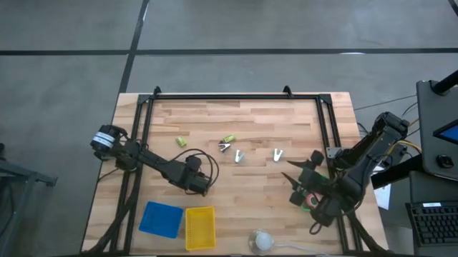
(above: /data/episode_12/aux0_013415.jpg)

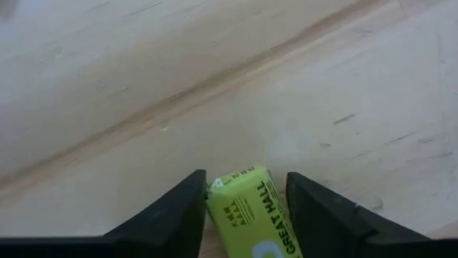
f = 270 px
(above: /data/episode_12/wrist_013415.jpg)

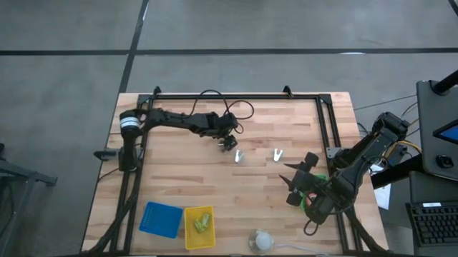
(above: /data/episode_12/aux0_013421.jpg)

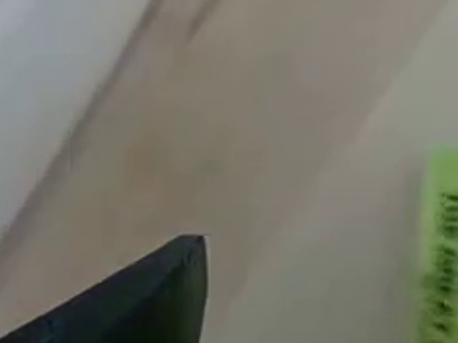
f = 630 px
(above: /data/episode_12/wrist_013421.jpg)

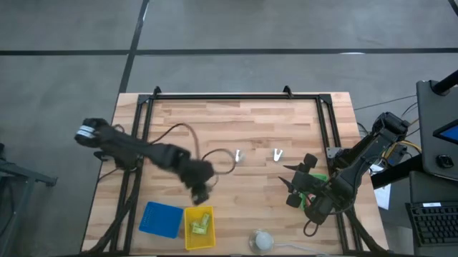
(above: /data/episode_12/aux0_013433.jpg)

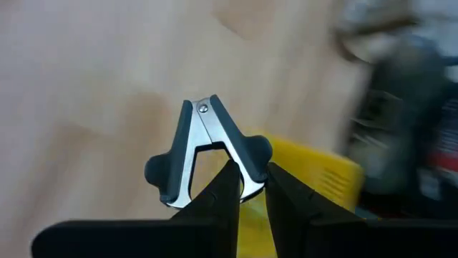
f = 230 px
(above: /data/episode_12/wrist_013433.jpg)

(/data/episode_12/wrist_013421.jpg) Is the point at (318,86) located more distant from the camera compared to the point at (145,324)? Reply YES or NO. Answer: YES
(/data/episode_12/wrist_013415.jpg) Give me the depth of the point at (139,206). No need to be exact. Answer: 117 mm
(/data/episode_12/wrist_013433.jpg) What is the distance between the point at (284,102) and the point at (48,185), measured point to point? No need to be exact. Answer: 246 mm
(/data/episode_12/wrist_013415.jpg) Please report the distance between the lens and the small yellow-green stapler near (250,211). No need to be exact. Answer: 95 mm
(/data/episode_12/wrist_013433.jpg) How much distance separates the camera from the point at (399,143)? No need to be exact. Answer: 316 mm
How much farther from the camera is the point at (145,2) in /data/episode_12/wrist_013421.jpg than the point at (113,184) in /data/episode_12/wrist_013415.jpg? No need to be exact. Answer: 38 mm
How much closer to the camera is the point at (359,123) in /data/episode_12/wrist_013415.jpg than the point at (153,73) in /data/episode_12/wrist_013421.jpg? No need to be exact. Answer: 27 mm
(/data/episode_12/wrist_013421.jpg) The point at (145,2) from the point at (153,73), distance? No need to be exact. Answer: 18 mm
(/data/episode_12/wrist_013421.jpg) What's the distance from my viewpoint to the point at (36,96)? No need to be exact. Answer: 159 mm
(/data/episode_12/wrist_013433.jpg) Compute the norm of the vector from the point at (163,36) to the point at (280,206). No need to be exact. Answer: 193 mm
